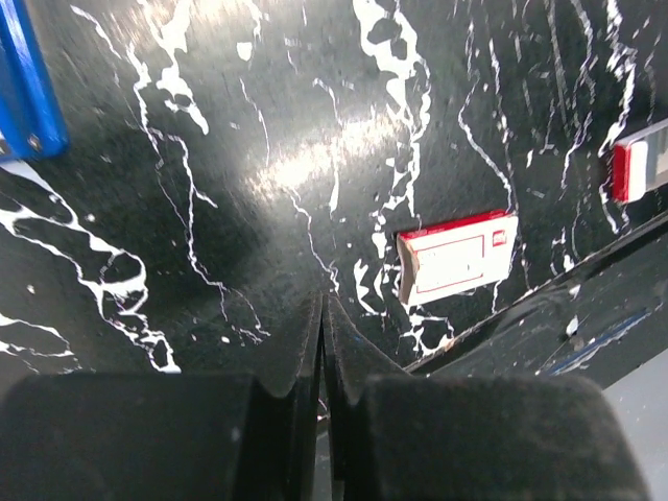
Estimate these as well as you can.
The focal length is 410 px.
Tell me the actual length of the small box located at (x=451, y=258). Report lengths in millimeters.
Estimated 66 millimeters.

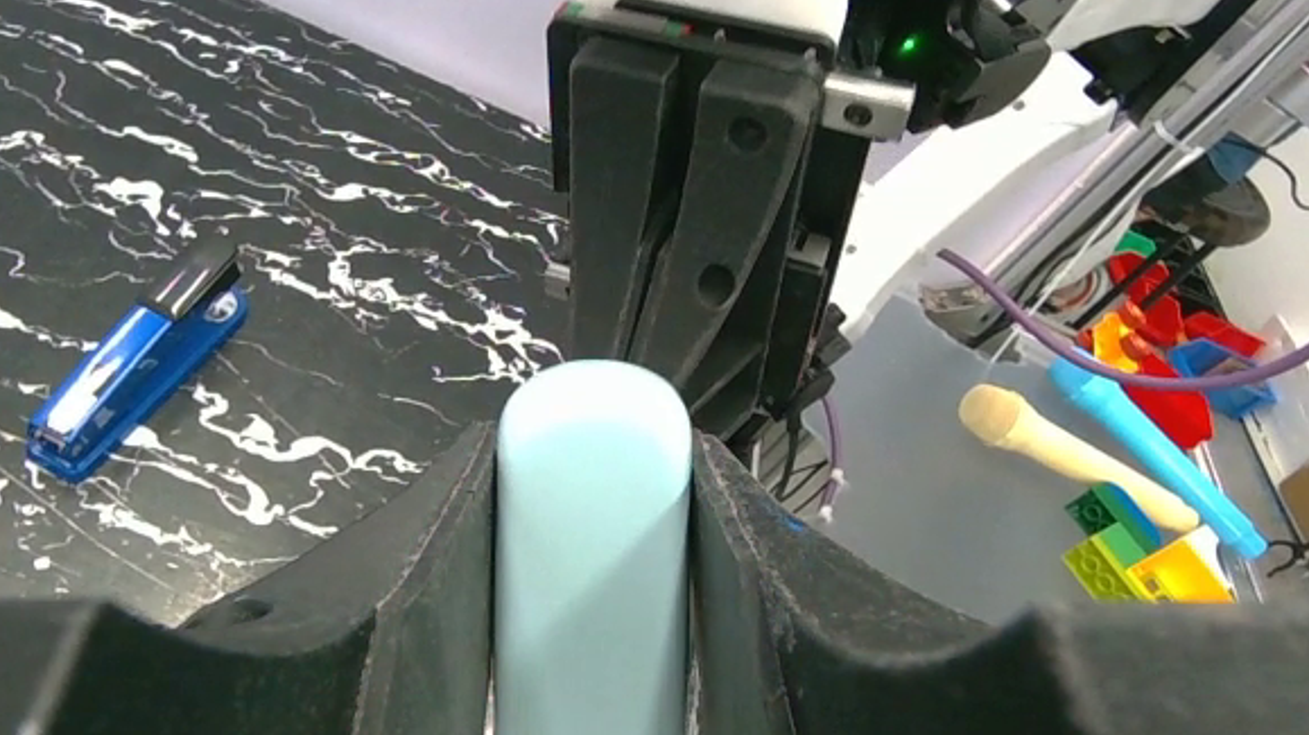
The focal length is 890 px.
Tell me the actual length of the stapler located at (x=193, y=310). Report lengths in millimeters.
Estimated 145 millimeters.

